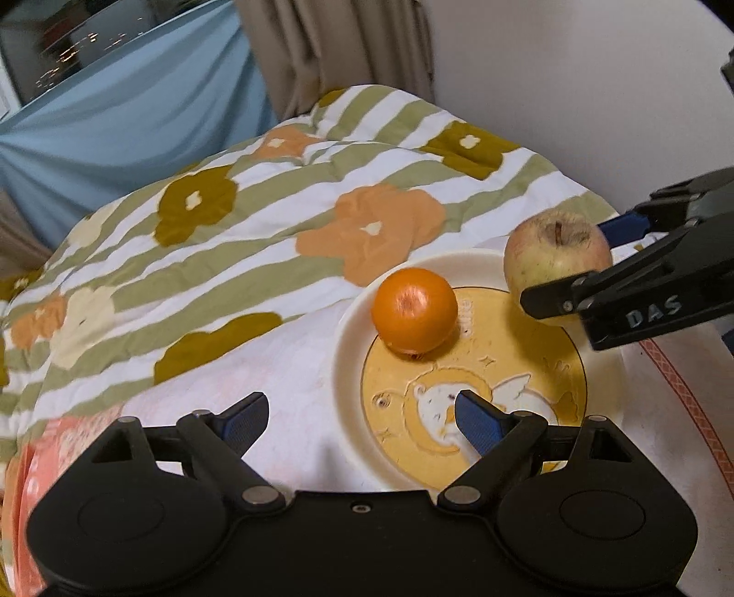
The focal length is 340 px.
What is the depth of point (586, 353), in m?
0.209
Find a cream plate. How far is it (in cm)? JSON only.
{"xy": [393, 402], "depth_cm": 22.5}
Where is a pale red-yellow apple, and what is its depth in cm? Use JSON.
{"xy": [556, 243], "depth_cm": 16.4}
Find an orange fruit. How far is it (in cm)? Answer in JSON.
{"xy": [414, 307], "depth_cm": 22.1}
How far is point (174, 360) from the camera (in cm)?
53.1
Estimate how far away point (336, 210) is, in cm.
66.5
